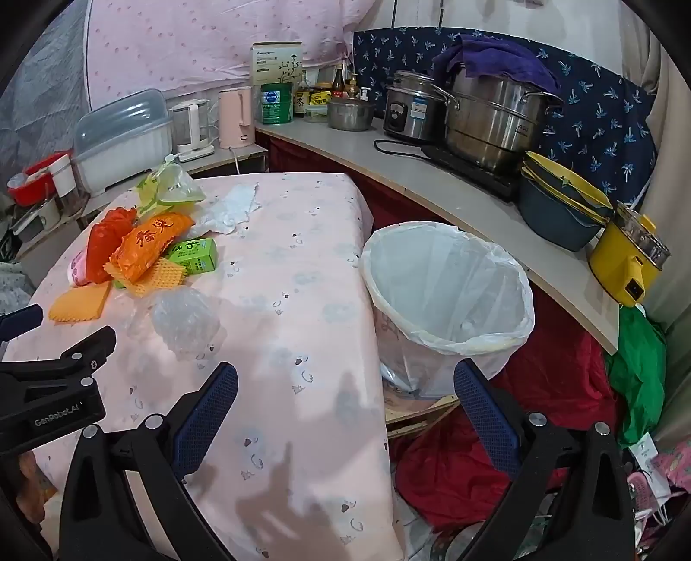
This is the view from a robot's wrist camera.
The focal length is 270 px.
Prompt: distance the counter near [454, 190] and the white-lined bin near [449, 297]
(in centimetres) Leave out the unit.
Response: 24.3

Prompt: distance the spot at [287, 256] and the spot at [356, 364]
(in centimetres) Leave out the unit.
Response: 18.4

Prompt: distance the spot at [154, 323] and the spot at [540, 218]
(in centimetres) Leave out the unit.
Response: 64.8

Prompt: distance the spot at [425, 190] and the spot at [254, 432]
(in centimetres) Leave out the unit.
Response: 49.9

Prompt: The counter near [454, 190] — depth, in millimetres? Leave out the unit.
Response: 526

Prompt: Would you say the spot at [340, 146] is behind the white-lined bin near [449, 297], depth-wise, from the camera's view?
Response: Yes.

